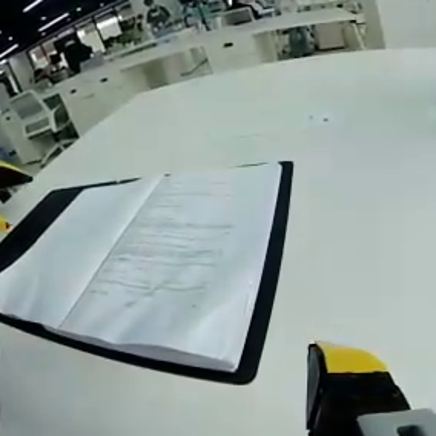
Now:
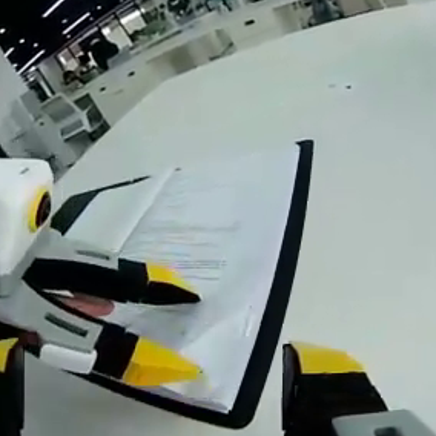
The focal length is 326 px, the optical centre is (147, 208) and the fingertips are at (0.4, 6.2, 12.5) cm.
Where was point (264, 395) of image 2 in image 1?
[262, 361]
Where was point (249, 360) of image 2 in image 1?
[248, 332]
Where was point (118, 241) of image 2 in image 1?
[116, 232]
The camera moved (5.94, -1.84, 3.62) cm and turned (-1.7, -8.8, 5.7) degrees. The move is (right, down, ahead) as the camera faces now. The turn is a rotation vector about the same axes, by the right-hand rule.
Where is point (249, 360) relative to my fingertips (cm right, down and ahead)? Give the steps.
In image 1: (248, 332)
Lens distortion: large, but it mostly cancels out here
Without the rotation = (248, 332) rotated by (1.7, 8.8, -5.7) degrees = (317, 315)
Disparity in x = 317 - 249 = 68 px
Pixels from centre = 317 - 147 = 170 px
Depth = (focal length * move right - pixels from centre * move ahead) / disparity = (326 * 5.94 - 170 * 3.62) / 68 = (1936.44 - 615.4) / 68 = 1321.04 / 68 = 19.4 cm
Right of the camera: about 6.8 cm
Down from the camera: about 10.2 cm
From the fingertips = (right, down, depth) - fingertips = (6.8, 10.2, 19.4) - (0.4, 6.2, 12.5) = (6.4, 4.0, 6.9) cm
Between the fingers? no
